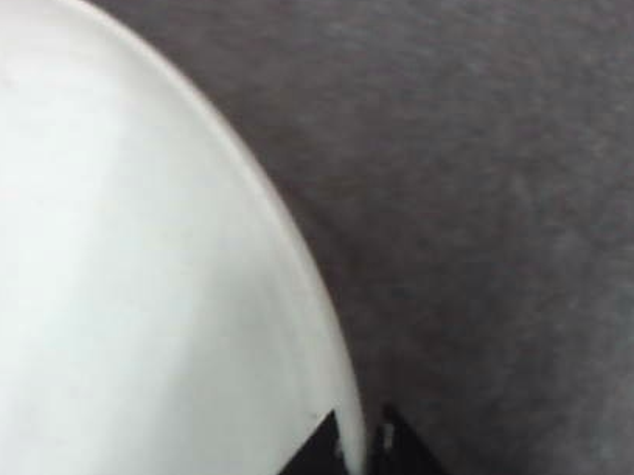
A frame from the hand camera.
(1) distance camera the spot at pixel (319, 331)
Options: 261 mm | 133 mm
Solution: 133 mm
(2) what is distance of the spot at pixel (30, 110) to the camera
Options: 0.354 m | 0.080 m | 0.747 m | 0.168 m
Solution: 0.168 m
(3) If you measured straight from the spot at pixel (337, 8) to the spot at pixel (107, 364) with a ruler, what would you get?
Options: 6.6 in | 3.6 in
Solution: 3.6 in
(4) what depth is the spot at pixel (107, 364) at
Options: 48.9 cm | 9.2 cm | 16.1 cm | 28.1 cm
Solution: 16.1 cm
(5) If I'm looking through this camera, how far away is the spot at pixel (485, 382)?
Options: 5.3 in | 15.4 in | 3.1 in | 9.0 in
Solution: 5.3 in
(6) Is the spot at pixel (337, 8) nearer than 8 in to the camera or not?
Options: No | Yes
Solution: Yes
